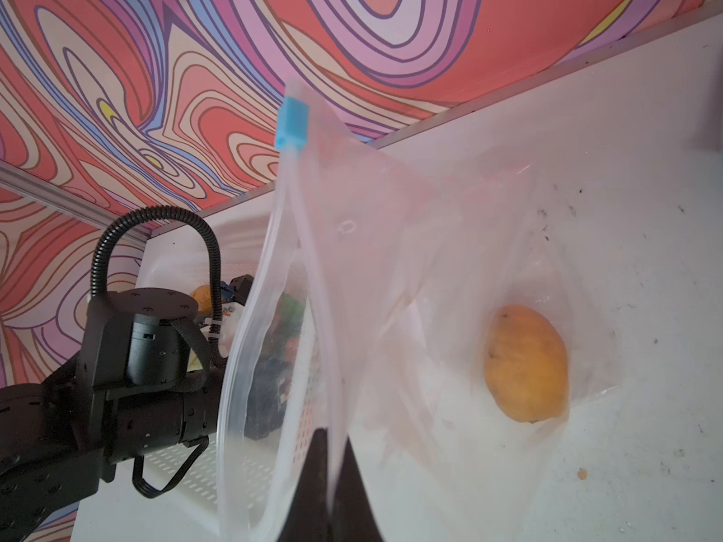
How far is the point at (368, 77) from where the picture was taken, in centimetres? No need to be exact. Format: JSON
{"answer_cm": 42}
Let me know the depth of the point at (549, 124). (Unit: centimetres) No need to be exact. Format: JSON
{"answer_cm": 37}
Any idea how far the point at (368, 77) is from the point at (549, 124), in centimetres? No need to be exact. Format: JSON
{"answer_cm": 23}
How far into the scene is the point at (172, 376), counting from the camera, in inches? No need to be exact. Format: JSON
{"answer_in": 9}
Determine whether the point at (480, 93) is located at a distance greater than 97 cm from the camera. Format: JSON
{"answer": false}
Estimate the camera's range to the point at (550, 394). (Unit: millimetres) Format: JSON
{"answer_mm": 266}
